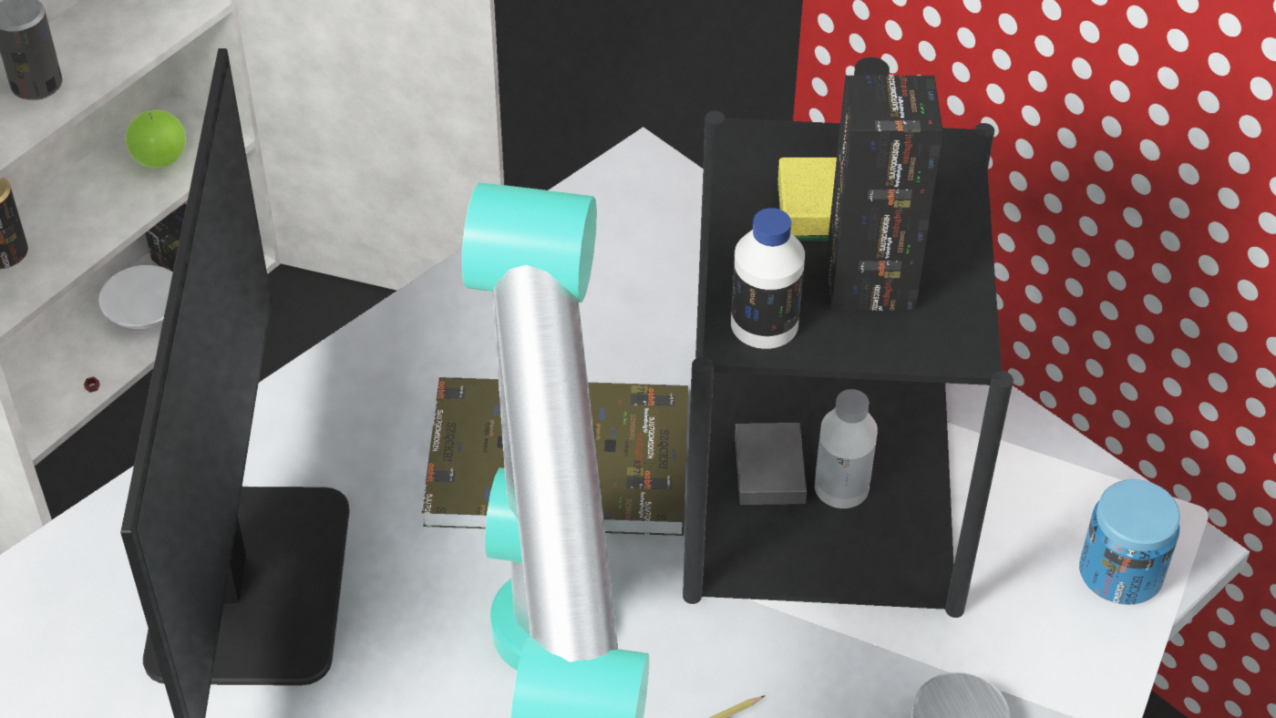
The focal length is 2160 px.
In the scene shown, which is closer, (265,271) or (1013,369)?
(265,271)

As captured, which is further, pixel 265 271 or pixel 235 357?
pixel 265 271

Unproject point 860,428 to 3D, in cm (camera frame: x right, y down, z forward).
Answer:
(20.5, 6.4, 198.9)

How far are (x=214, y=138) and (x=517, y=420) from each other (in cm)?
43.6

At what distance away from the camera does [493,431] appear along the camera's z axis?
2.103m

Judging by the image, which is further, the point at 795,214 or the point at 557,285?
the point at 795,214

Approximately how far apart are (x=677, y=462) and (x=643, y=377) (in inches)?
5.22

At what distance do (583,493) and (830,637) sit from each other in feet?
1.718

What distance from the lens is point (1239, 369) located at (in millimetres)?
2331

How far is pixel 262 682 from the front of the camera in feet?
6.335

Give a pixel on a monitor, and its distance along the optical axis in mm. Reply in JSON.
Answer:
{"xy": [208, 458], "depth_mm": 1783}

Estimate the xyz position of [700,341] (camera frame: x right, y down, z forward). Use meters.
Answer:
(0.063, -0.018, 2.169)

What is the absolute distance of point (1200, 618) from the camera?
8.600 feet

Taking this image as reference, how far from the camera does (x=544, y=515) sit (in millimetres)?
1517

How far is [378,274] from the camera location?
3.216 metres

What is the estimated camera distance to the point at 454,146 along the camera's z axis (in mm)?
2965

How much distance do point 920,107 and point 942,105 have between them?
2.667ft

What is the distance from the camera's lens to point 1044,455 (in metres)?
2.116
